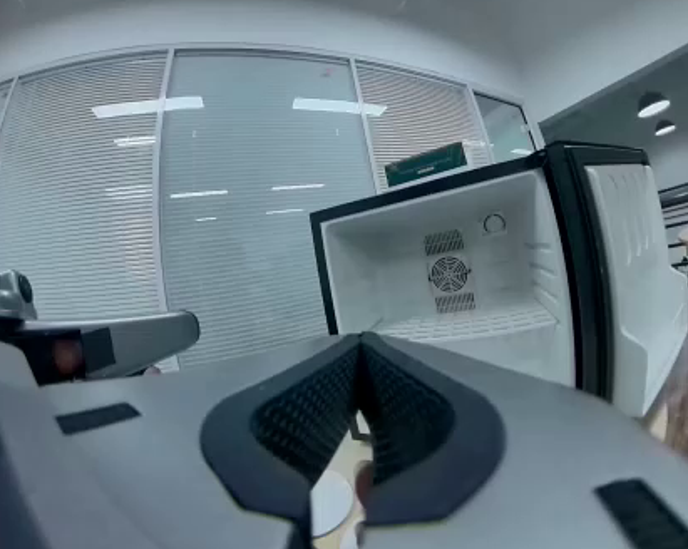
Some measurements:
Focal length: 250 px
How far is the point at <280, 308> from me, looking through this camera?

around 1190 mm

Need depth of the point at <586, 333> from the camera.

around 263 mm

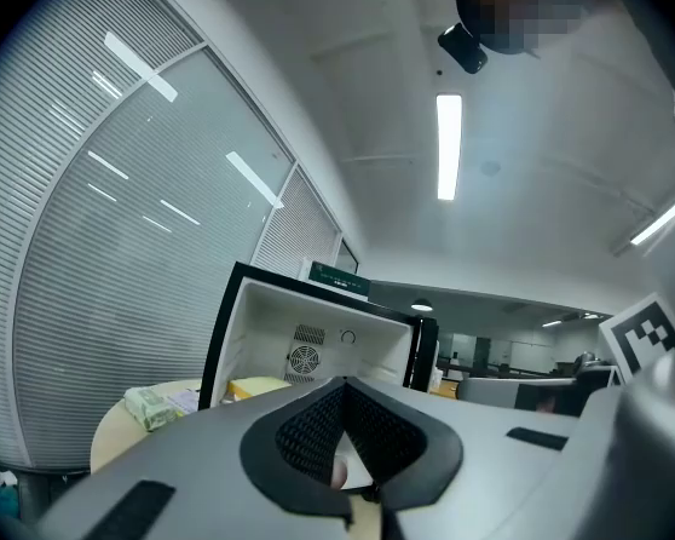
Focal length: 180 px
How far is the point at <477, 346> from me, looking through this camera?

around 3201 mm

Need depth of the point at <479, 178> from the camera.

around 1850 mm

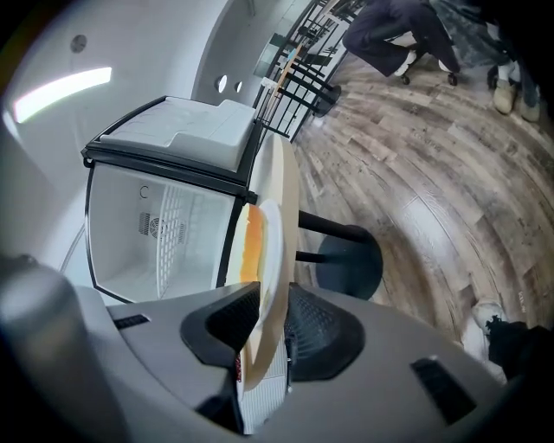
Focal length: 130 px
How far is the point at <311, 244> from me, looking through this camera?

around 1211 mm

Need depth of the point at <292, 124> from the camera.

around 2228 mm

